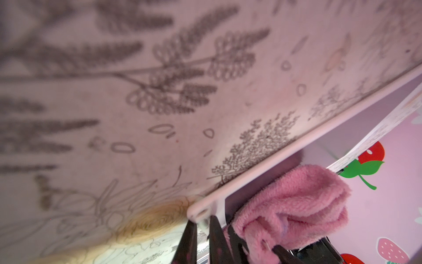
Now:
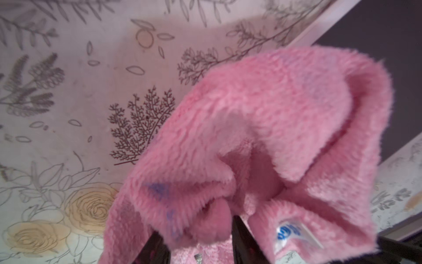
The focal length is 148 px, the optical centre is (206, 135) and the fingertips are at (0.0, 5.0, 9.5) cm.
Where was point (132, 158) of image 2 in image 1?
[225, 172]
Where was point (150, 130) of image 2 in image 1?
[258, 148]
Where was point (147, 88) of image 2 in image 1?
[290, 110]
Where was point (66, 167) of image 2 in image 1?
[157, 183]
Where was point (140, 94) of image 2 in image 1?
[281, 115]
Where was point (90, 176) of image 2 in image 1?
[175, 191]
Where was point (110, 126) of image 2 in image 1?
[235, 141]
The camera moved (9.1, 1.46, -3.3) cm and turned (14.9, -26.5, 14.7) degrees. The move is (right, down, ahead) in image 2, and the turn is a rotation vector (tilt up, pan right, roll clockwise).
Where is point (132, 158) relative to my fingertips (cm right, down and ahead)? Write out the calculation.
Match in image 1: (225, 172)
Lens distortion: small
Corrected for the turn = (225, 172) rotated by (-14.9, 26.5, -14.7) degrees = (332, 212)
Disparity in x = 332 − 132 = 200 px
Pixels from centre = 332 − 206 = 126 px
Depth = (focal length × move right − pixels from centre × move ahead) / disparity = (148 × 9.1 − 126 × (-3.3)) / 200 = (1346.8 − (-415.8)) / 200 = 1762.6 / 200 = 8.8 cm
Right of the camera = (x − centre x) × depth / focal length = (132 − 206) × 8.8 / 148 = -4.4 cm
Down from the camera = (y − centre y) × depth / focal length = (158 − 135) × 8.8 / 148 = 1.4 cm
Offset = (right, down, depth) − fingertips = (-4.4, 1.4, 8.8) − (0.0, 5.0, 9.5) = (-4.4, -3.6, -0.7) cm
Would the fingertips close on that exact spot? no
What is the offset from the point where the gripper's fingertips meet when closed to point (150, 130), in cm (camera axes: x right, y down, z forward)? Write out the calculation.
Match in image 1: (258, 148)
Lens distortion: small
Corrected for the turn = (258, 148) rotated by (-14.9, 26.5, -14.7) degrees = (374, 170)
Disparity in x = 374 − 150 = 224 px
Pixels from centre = 374 − 206 = 168 px
Depth = (focal length × move right − pixels from centre × move ahead) / disparity = (148 × 9.1 − 168 × (-3.3)) / 224 = (1346.8 − (-554.4)) / 224 = 1901.2 / 224 = 8.5 cm
Right of the camera = (x − centre x) × depth / focal length = (150 − 206) × 8.5 / 148 = -3.2 cm
Down from the camera = (y − centre y) × depth / focal length = (130 − 135) × 8.5 / 148 = -0.3 cm
Offset = (right, down, depth) − fingertips = (-3.2, -0.3, 8.5) − (0.0, 5.0, 9.5) = (-3.2, -5.3, -1.0) cm
Would the fingertips close on that exact spot? no
